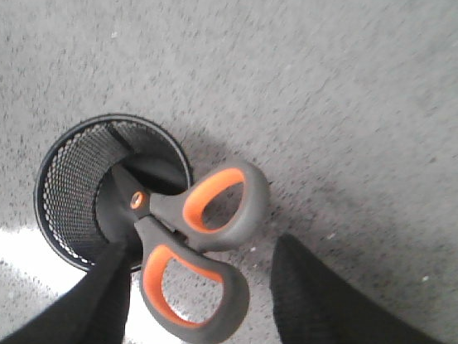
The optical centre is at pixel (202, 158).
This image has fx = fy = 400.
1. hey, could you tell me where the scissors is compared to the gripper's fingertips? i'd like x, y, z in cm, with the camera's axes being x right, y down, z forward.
(-2.0, -0.5, 7.7)
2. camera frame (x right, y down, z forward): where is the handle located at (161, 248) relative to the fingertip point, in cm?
(-1.9, 0.8, 6.4)
